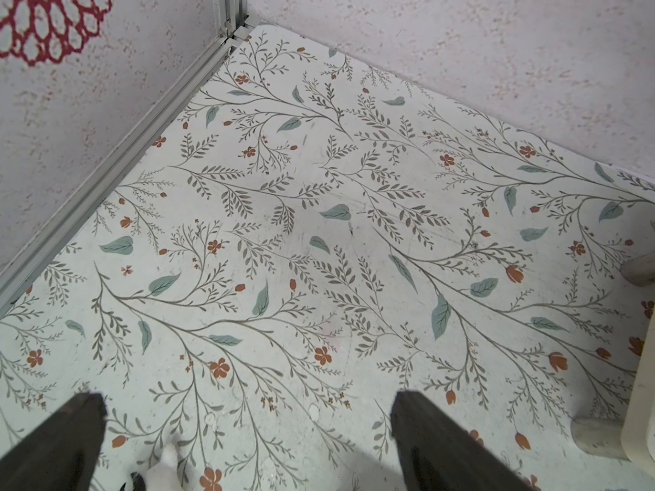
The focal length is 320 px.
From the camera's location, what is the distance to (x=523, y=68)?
402 mm

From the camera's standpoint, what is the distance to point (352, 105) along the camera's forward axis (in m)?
0.40

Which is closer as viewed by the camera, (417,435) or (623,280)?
(417,435)

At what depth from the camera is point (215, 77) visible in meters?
0.38

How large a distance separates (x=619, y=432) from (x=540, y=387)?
46mm

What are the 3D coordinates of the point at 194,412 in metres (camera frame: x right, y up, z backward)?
(-0.108, -0.127, -0.248)

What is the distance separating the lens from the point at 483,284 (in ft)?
1.12

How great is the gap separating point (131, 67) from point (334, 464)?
17.11 inches

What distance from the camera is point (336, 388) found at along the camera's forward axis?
28.0 cm

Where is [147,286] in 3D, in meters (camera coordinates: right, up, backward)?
(-0.168, -0.036, -0.273)

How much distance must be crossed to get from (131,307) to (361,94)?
0.34 m

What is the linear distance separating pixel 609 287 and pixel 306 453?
1.032 ft

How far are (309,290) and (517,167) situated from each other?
269 mm

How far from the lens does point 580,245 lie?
1.238 feet

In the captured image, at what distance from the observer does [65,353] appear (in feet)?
0.78

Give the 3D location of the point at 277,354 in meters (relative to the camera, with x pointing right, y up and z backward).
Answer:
(-0.046, -0.088, -0.278)

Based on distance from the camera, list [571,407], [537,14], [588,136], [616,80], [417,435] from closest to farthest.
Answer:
[417,435], [571,407], [537,14], [616,80], [588,136]

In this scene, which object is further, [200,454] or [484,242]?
[484,242]

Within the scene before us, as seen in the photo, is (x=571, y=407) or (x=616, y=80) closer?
(x=571, y=407)

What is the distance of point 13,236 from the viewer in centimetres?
27.8

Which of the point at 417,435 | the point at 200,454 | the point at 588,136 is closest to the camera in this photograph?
the point at 417,435

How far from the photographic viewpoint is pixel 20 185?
0.26m
